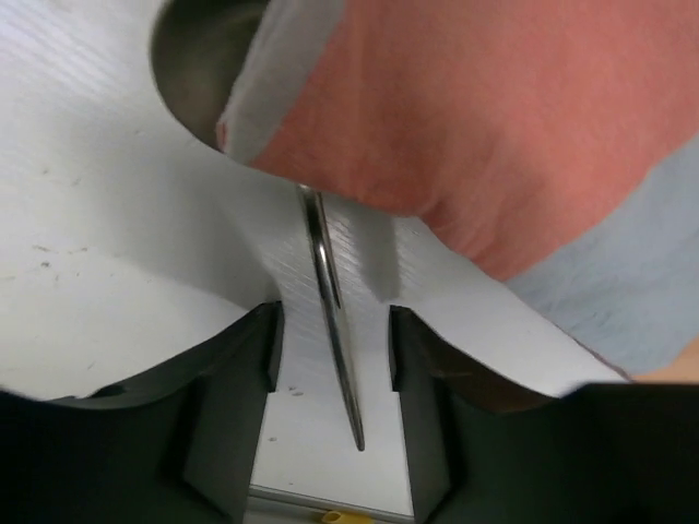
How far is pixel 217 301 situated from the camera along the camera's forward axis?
143 millimetres

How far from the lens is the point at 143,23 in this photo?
3.51 inches

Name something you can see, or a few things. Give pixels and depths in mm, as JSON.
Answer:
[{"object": "cloth", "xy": [492, 120], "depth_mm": 100}]

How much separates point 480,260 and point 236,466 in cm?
8.9

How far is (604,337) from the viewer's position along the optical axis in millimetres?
173

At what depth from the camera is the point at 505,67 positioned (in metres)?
0.09

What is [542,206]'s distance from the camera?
0.398 feet

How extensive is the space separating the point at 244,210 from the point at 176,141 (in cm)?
2.5

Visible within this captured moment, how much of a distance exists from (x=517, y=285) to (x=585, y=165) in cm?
4.6

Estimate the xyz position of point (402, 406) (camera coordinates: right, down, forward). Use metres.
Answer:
(0.015, 0.040, 0.121)

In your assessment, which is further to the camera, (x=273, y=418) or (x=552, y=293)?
(x=273, y=418)

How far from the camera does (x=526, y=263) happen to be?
5.41 inches

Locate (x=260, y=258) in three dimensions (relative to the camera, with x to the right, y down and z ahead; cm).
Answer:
(-2.8, -0.2, 13.3)

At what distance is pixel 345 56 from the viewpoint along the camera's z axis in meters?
0.08

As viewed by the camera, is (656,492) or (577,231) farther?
(577,231)

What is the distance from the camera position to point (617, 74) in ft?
0.33

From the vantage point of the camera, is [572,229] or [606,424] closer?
[606,424]

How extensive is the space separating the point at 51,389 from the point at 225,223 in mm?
104
